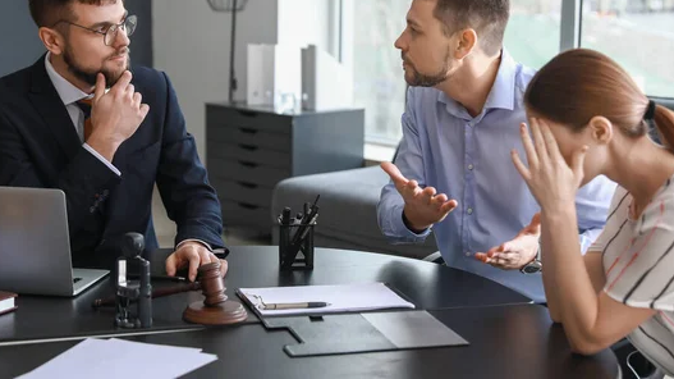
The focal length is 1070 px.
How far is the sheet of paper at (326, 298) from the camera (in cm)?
201.6
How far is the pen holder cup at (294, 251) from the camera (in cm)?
223.0
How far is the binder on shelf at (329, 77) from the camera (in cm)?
524.6
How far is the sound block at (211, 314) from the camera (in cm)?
187.2
